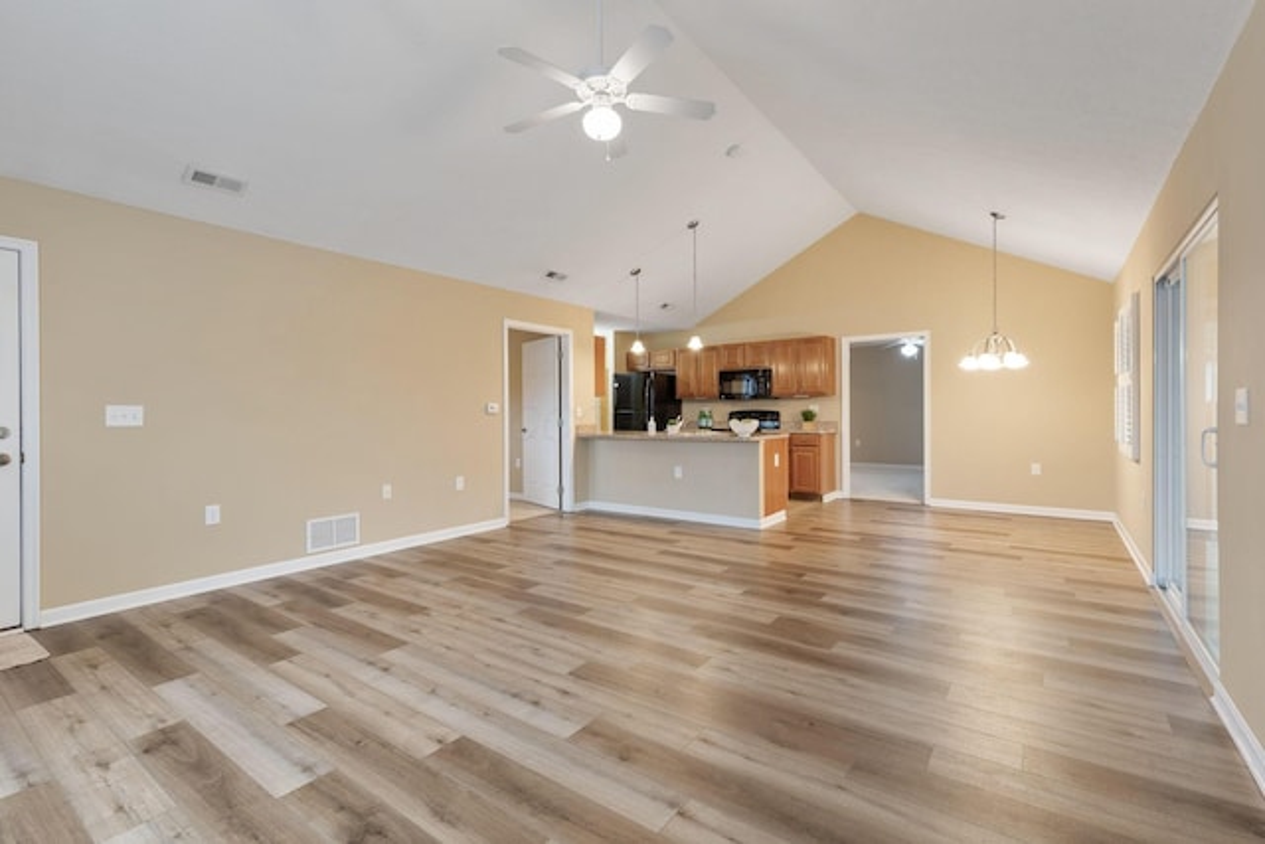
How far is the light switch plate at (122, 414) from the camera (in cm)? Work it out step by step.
Endpoints: (104, 416), (144, 416)
Physical span ≈ 23.9 cm
Apparent span = 144 - 104 = 40 px
Focal length ≈ 590 px
Distance from the camera = focal length · physical span / apparent span = 590 · 23.9 / 40 = 352.5 cm
